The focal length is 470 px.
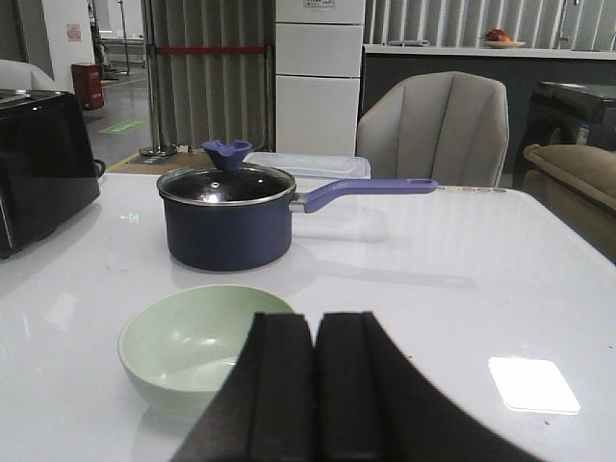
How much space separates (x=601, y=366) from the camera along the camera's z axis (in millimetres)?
422

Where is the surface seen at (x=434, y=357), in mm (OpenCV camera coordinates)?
(116, 124, 428)

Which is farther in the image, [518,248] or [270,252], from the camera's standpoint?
[518,248]

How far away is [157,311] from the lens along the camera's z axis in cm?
40.0

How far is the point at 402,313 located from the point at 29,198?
47.6cm

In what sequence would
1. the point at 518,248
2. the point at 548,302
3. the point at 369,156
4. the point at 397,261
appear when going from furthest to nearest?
the point at 369,156 > the point at 518,248 > the point at 397,261 > the point at 548,302

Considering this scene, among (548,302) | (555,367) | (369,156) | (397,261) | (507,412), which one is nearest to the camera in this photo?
(507,412)

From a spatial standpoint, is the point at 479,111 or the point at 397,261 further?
the point at 479,111

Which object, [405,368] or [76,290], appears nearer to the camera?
[405,368]

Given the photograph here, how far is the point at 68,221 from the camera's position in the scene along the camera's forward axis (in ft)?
2.325

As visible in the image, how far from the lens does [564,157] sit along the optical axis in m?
1.529

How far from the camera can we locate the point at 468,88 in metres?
1.541

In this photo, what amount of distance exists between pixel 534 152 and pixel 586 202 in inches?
14.89

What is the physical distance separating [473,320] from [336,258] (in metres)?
0.188

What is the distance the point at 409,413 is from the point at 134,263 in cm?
55.8

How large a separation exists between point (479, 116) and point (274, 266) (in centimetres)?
113.5

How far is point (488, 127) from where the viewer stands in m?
1.441

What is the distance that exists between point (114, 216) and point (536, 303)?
1.950ft

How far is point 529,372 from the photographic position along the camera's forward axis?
0.411 metres

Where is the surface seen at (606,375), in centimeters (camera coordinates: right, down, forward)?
(26.0, 13.4, 41.1)

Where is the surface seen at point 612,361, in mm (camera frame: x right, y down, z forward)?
(277, 127, 429)

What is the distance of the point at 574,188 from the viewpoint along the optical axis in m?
1.423

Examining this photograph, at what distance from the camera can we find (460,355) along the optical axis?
43.2 cm
